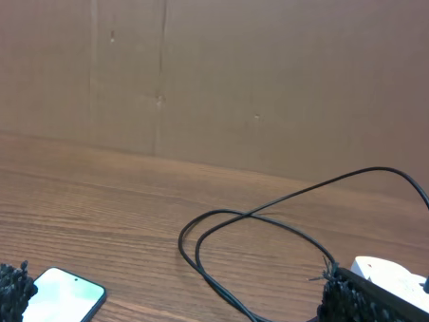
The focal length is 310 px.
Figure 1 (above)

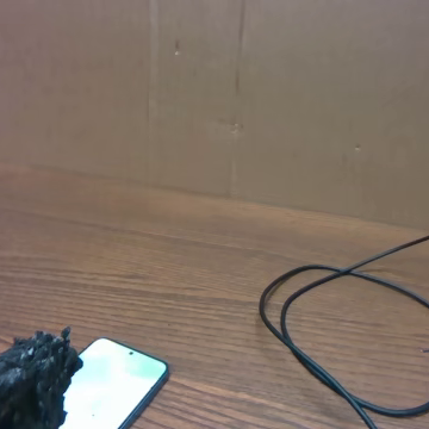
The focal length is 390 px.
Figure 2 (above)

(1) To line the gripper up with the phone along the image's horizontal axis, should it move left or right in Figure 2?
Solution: Left
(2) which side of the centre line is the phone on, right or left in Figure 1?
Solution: Left
